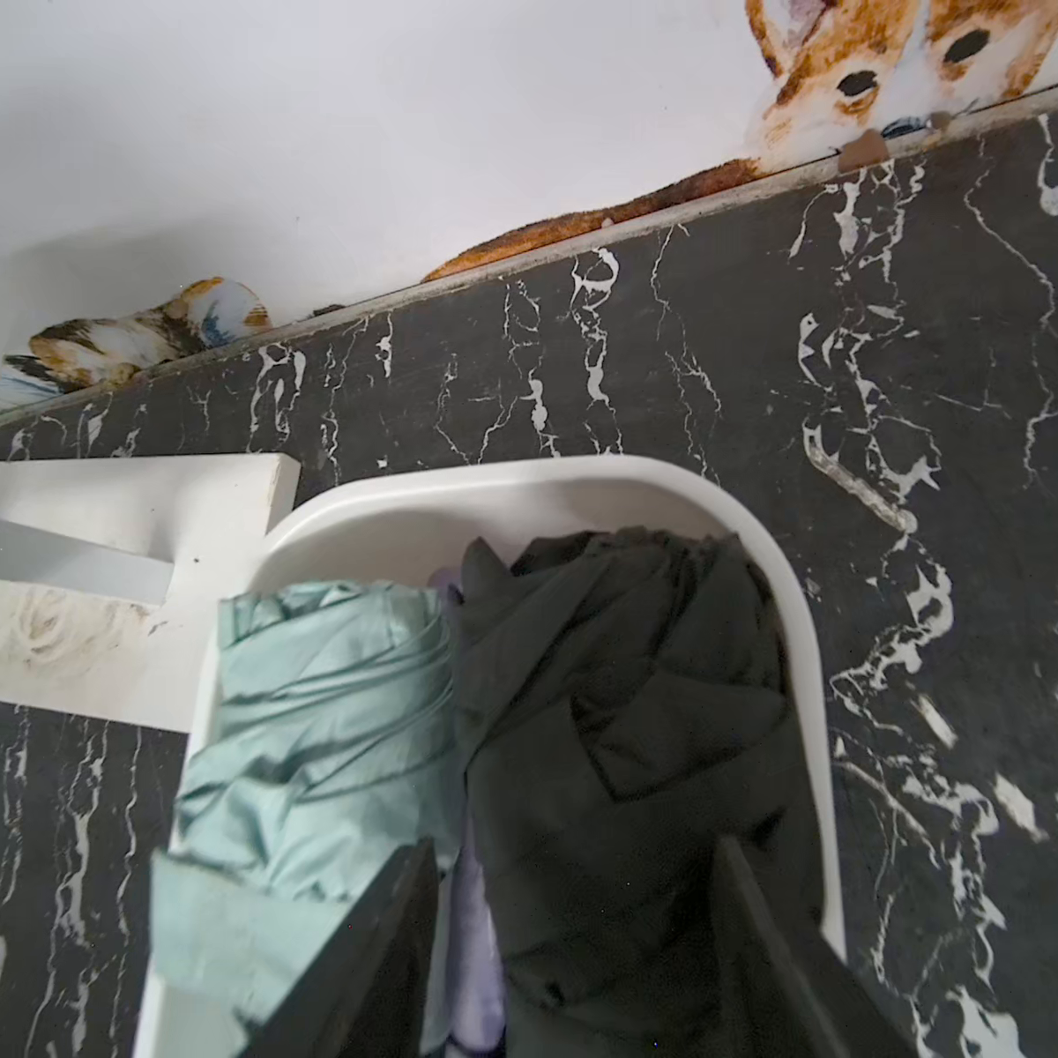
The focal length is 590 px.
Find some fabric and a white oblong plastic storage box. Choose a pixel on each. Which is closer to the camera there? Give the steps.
Fabric: at (322, 780), depth ≈ 13.3 cm
White oblong plastic storage box: at (392, 526), depth ≈ 18.0 cm
Comparison: 13.3 < 18.0
Closer to the camera: fabric
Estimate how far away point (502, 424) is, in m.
0.33
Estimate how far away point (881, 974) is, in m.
0.22
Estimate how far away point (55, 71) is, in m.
0.27
